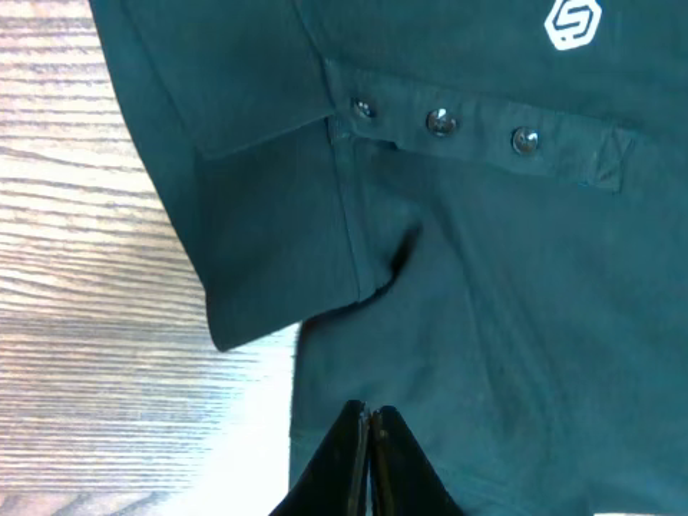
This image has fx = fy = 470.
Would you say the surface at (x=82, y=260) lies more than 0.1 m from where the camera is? yes
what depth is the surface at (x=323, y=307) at approx. 0.181 m
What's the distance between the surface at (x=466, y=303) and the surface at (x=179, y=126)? approx. 0.147 m
